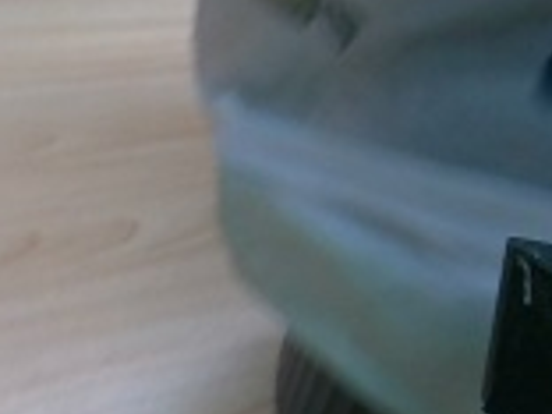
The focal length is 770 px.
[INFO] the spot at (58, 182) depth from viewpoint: 32.6 centimeters
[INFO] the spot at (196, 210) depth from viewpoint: 33.6 centimeters
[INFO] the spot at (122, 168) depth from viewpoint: 34.4 centimeters
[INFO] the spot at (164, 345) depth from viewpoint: 27.5 centimeters
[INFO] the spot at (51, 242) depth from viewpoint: 29.8 centimeters
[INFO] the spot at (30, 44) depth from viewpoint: 40.4 centimeters
